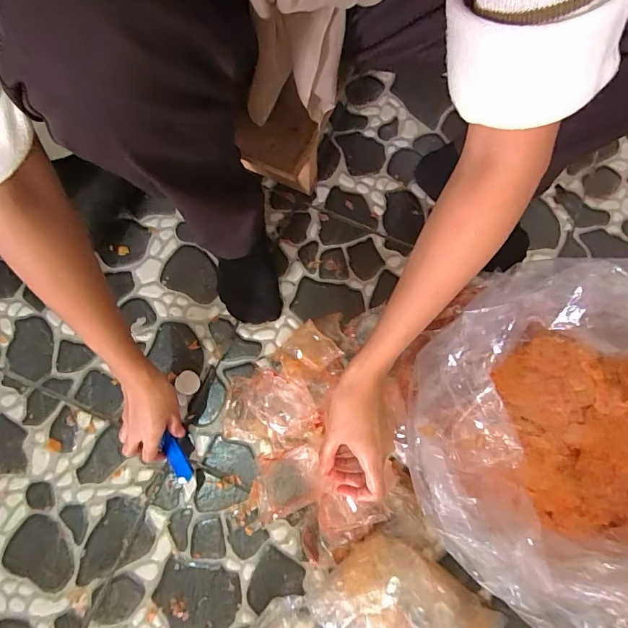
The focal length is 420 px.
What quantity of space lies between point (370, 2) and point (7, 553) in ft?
2.239

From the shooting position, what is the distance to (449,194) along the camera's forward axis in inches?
12.35

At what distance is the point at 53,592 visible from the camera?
0.502 meters

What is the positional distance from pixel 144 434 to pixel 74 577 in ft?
0.696

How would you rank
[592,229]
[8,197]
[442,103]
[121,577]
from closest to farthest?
[8,197], [121,577], [592,229], [442,103]

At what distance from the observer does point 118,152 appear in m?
0.244

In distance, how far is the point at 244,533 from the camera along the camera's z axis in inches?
20.62

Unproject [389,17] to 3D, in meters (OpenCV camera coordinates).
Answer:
(0.073, -0.285, 0.400)

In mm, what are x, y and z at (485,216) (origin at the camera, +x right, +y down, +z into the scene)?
(121, -69, 294)

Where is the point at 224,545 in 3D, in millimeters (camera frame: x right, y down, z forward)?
(-113, 290, 522)

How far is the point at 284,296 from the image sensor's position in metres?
0.595

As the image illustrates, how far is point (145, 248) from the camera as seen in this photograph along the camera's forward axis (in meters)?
0.605

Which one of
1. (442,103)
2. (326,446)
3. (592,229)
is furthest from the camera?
(442,103)

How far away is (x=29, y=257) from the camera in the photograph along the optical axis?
1.009 feet

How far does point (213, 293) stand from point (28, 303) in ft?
0.828

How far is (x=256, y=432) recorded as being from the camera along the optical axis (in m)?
0.548

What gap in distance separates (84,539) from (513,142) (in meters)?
0.622

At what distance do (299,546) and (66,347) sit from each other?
0.407m

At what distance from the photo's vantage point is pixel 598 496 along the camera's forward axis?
0.453m

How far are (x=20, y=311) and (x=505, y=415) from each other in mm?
627

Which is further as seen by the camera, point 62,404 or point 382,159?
point 382,159

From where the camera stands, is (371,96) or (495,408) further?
(371,96)

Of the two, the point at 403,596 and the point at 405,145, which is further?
the point at 405,145
